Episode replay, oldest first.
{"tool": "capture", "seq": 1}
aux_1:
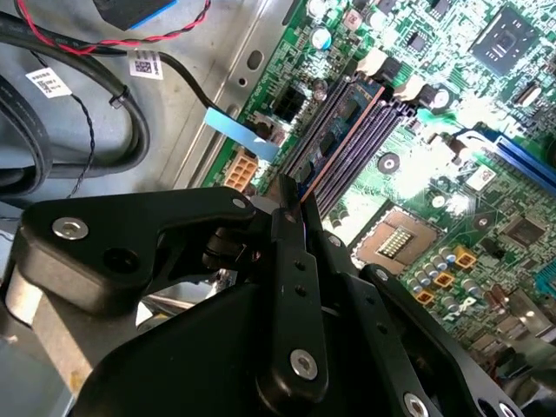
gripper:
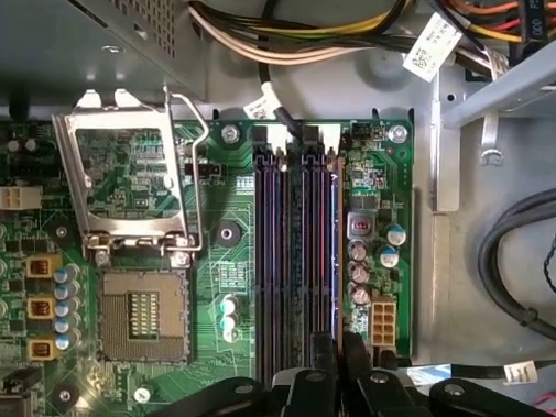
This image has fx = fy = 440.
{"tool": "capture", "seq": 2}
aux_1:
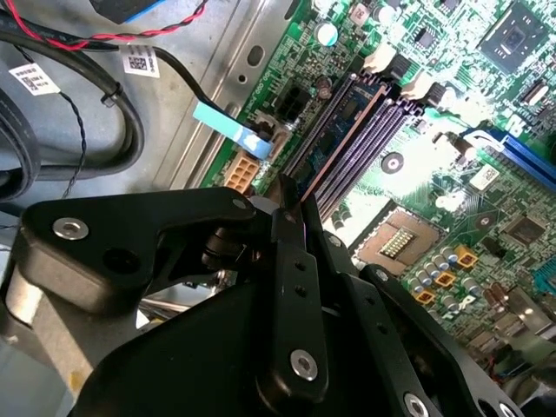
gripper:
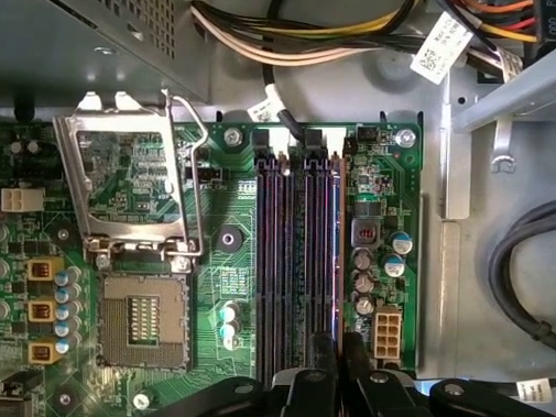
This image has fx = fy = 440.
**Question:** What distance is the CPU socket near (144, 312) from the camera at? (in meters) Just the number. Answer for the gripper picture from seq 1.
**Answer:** 0.192

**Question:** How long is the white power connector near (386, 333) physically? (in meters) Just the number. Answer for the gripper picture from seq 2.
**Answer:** 0.022

